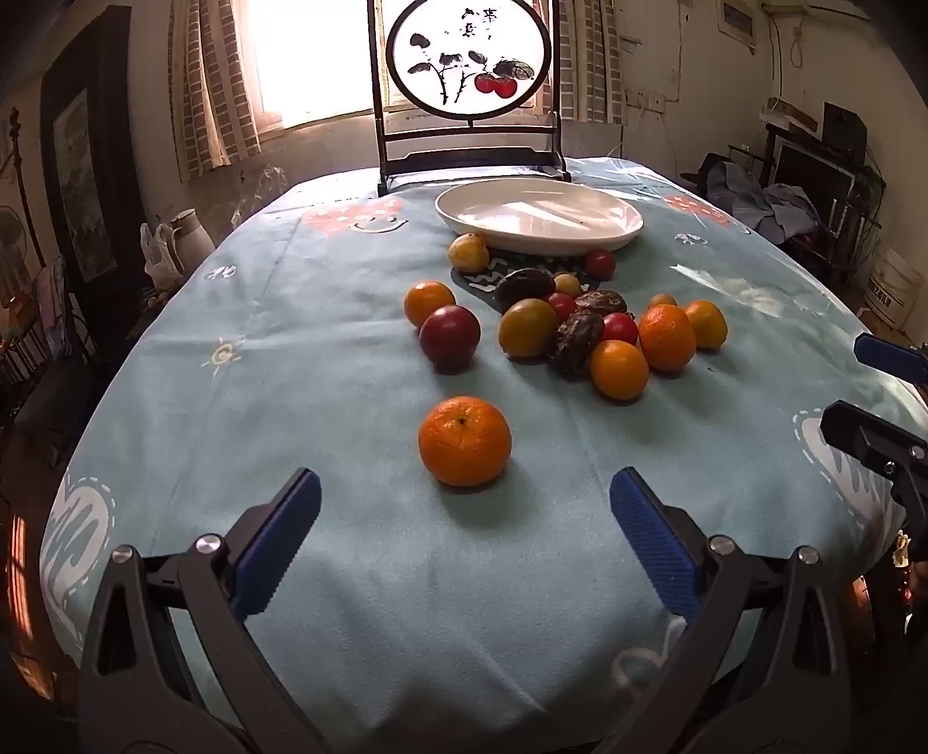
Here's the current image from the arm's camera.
<question>Up or down in the image: which way must the cloth located at (x=430, y=619) move to reach the white oval plate located at (x=526, y=216)?</question>
<answer>Up</answer>
<question>In terms of distance from the camera, is the dark red fruit located at (x=485, y=82) closer or farther than the cloth located at (x=430, y=619)?</question>
<answer>Farther</answer>
<question>Is the cloth located at (x=430, y=619) a place that the white oval plate located at (x=526, y=216) reaches by moving closer to the camera or farther from the camera?</question>
<answer>Closer</answer>
<question>As the camera sees it, how much left or right, up or down, and forward or back does the yellow fruit located at (x=468, y=255) need to travel to get to the cloth located at (x=430, y=619)? In cm, please.</question>
<answer>Left 1.8 centimetres, down 20.6 centimetres, back 20.0 centimetres</answer>
<question>Is the yellow fruit located at (x=468, y=255) too wide to fit in a gripper that opens to 2 centimetres? Answer yes or no.</question>
<answer>Yes</answer>
<question>Toward the dark red fruit located at (x=485, y=82), does the cloth located at (x=430, y=619) need to move up or down in the image?</question>
<answer>Up</answer>
